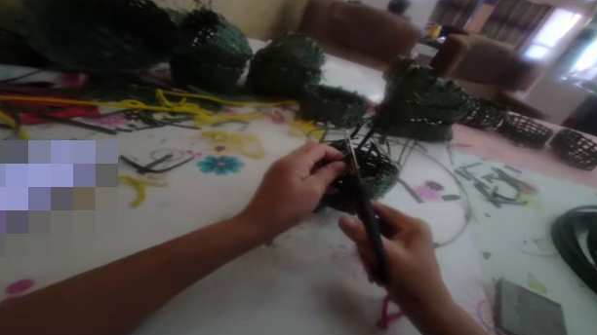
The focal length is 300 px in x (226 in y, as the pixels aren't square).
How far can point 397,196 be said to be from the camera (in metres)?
0.505

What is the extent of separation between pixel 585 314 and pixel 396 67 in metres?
0.581

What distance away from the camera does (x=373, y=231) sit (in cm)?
28.2

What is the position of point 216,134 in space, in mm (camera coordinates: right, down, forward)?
(-138, -82, 583)

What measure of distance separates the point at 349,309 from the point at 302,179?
18.1 cm

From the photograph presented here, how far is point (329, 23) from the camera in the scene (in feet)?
5.228

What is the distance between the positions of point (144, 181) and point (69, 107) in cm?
26.6

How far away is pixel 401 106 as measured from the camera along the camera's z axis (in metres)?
0.595

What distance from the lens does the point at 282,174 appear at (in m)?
0.300

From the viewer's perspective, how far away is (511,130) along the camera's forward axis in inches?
32.68

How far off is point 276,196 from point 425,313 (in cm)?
17.2

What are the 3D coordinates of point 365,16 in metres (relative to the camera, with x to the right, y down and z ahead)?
(0.352, -1.092, 1.468)

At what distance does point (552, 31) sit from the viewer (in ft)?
14.139

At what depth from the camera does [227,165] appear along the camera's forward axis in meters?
0.512

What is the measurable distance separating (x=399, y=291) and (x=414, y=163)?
0.406m

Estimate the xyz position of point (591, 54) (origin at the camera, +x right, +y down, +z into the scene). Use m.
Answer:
(5.673, -2.826, 4.381)

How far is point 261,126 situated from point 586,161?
891 mm

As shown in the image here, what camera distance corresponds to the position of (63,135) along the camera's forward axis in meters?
0.514
